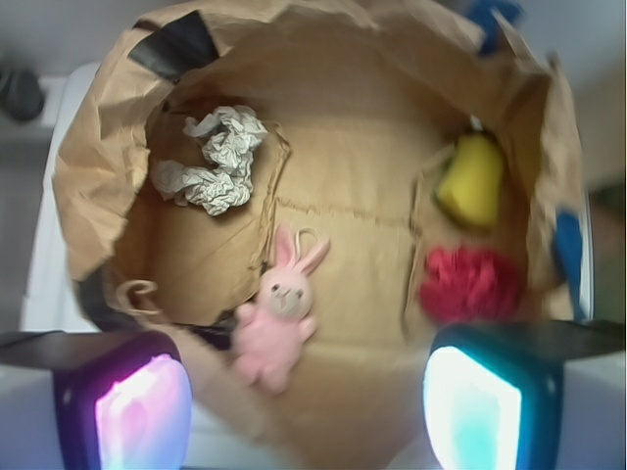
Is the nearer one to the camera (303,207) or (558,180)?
(558,180)

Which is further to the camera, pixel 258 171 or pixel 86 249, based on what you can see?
pixel 258 171

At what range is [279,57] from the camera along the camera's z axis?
211mm

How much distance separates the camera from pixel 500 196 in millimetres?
223

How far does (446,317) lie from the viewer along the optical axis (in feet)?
0.680

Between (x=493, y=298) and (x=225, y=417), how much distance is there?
0.175 m

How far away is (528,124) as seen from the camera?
0.556 ft

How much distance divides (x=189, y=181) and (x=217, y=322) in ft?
0.305

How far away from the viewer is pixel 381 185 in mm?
244

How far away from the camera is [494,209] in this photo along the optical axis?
0.730 ft

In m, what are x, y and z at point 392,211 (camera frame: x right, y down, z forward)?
(0.070, -0.022, 0.242)

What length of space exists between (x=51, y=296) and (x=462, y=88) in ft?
1.004

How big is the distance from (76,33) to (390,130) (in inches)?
9.65

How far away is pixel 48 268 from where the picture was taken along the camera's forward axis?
8.60 inches

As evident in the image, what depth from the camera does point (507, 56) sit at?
0.155 m

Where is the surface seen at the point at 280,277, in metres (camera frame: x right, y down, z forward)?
(-0.011, 0.024, 0.205)

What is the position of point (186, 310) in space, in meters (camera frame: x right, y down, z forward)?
(-0.076, 0.048, 0.219)

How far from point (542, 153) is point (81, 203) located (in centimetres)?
20.8

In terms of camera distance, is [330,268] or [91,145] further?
[330,268]

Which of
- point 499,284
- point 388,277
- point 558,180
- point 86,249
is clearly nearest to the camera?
point 86,249

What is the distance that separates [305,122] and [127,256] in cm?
15.8

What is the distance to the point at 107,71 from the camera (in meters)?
0.133

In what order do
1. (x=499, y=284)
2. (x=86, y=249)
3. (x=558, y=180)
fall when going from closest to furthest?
(x=86, y=249) < (x=558, y=180) < (x=499, y=284)
